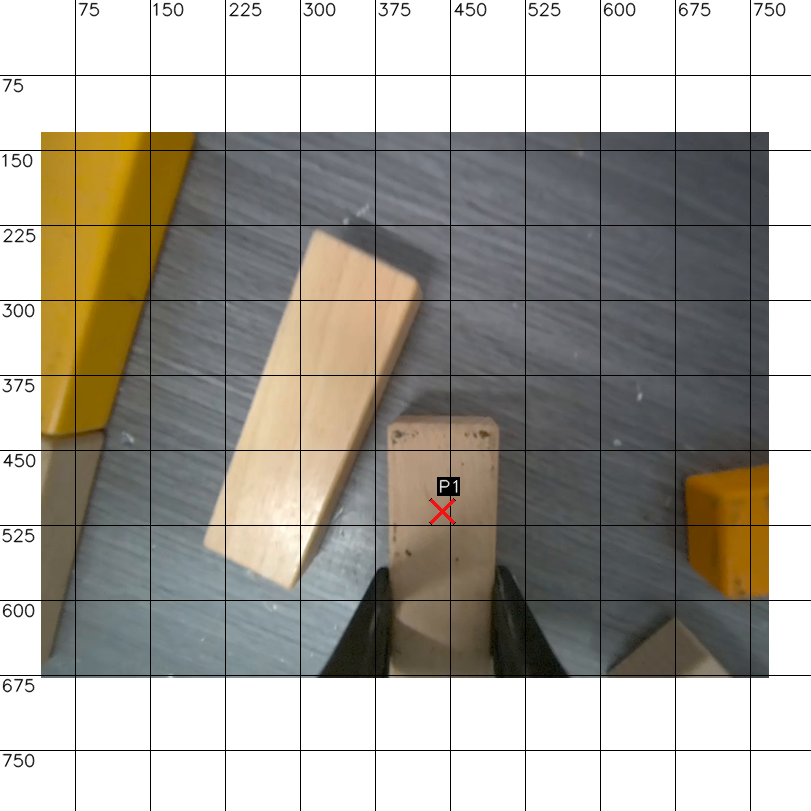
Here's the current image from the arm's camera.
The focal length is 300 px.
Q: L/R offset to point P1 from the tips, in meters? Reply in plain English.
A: 0.002m left, roughly.
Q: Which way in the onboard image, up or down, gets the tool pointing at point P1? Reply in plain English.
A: Needs to go up.
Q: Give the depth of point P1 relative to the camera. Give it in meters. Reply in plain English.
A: About 0.080m from the camera.
